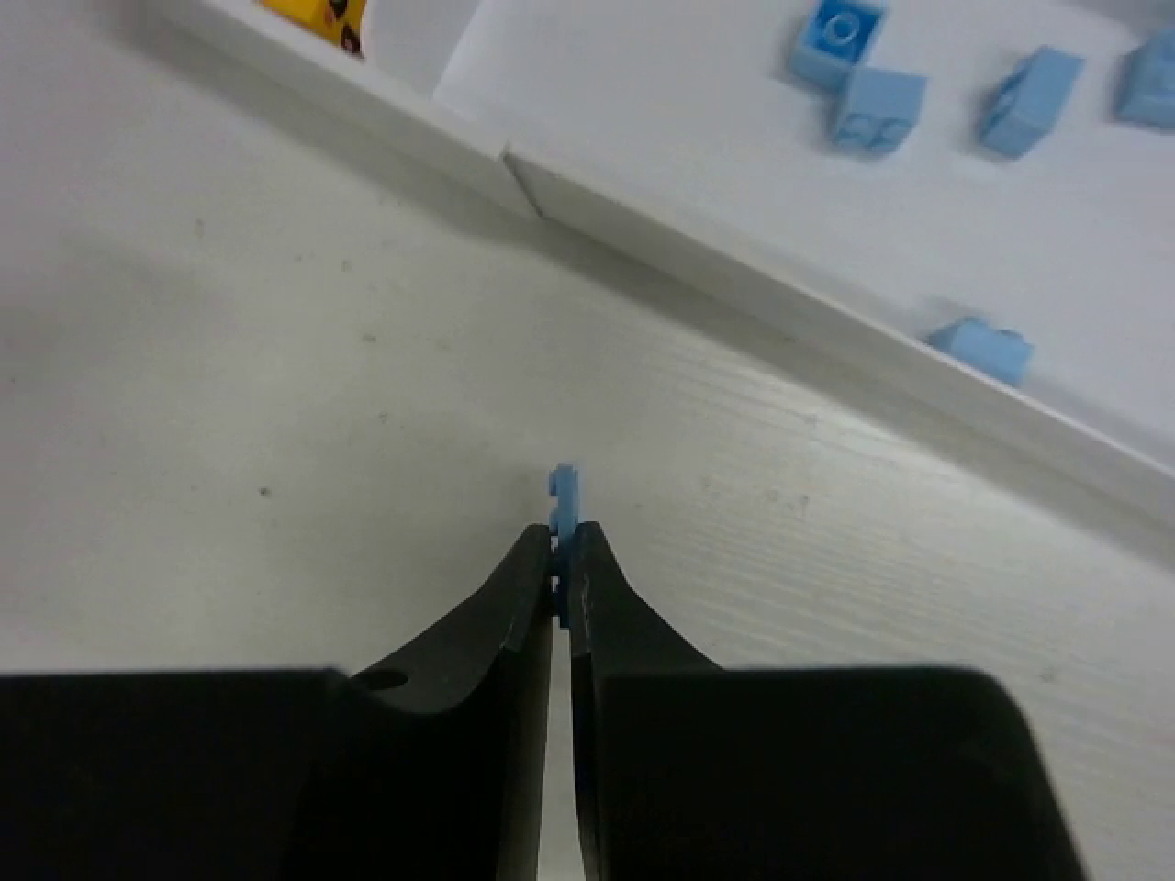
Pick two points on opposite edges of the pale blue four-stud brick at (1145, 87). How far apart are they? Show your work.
True size ≈ 1.7 cm
Edge pixels: (1145, 44), (1145, 123)
Size in pixels = 123 - 44 = 79 px
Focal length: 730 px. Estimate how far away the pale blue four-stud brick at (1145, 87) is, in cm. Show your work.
Distance from the camera = focal length · true size / size in pixels = 730 · 1.7 / 79 = 15.7 cm
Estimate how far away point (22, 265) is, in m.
0.20
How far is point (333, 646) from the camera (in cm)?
18.6
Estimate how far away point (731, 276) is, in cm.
14.9
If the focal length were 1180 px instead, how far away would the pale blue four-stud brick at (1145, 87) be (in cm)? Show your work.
Distance from the camera = focal length · true size / size in pixels = 1180 · 1.7 / 79 = 25.4 cm
